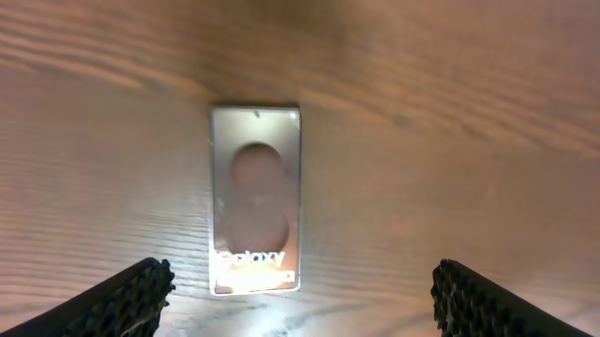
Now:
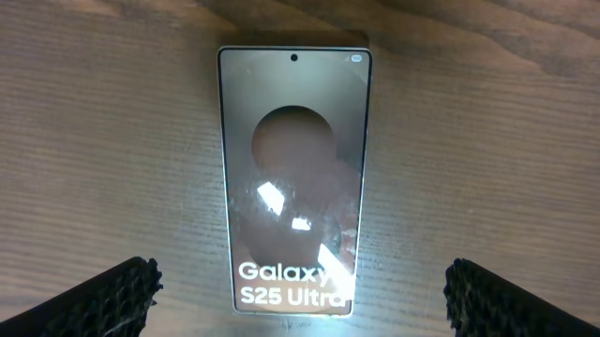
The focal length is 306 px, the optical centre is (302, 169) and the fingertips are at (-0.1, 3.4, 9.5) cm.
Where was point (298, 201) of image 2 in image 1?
[262, 204]
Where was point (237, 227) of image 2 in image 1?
[219, 225]
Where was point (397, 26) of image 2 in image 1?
[313, 99]
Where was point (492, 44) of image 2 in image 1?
[364, 109]
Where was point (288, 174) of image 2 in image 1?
[254, 187]
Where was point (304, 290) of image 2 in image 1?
[265, 270]
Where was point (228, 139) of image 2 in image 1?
[215, 164]
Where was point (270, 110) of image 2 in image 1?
[242, 145]
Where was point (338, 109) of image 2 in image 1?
[284, 145]
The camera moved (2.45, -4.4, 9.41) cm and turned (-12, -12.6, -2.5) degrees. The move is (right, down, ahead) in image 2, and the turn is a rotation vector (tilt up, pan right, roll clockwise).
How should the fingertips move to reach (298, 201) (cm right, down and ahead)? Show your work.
Same point in image 1: (262, 204)
Lens distortion: small
Corrected for the turn = (262, 204) rotated by (12, 12.6, 2.5) degrees = (330, 139)
Shift in y = 139 - 201 = -62 px
Pixels from centre = 139 - 169 = -30 px
Depth = (focal length · move down - pixels from centre · move ahead) / shift = (306 · (-4.4) - (-30) · 9.41) / (-62) = (-1346.4 - (-282.3)) / (-62) = -1064.1 / (-62) = 17.2 cm
Right of the camera = (x - centre x) · depth / focal length = (298 - 302) · 17.2 / 306 = -0.2 cm
Down from the camera = (y - centre y) · depth / focal length = (201 - 169) · 17.2 / 306 = 1.8 cm
Offset = (right, down, depth) - fingertips = (-0.2, 1.8, 17.2) - (-0.1, 3.4, 9.5) = (-0.1, -1.6, 7.7) cm
Is that point where the fingertips would close? no
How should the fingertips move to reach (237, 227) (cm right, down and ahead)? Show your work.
Same point in image 1: (219, 225)
Lens distortion: small
Corrected for the turn = (219, 225) rotated by (12, 12.6, 2.5) degrees = (288, 157)
Shift in y = 157 - 227 = -70 px
Pixels from centre = 157 - 169 = -12 px
Depth = (focal length · move down - pixels from centre · move ahead) / shift = (306 · (-4.4) - (-12) · 9.41) / (-70) = (-1346.4 - (-112.92)) / (-70) = -1233.48 / (-70) = 17.6 cm
Right of the camera = (x - centre x) · depth / focal length = (237 - 302) · 17.6 / 306 = -3.7 cm
Down from the camera = (y - centre y) · depth / focal length = (227 - 169) · 17.6 / 306 = 3.3 cm
Offset = (right, down, depth) - fingertips = (-3.7, 3.3, 17.6) - (-0.1, 3.4, 9.5) = (-3.6, -0.1, 8.1) cm
Is that point where the fingertips would close? no
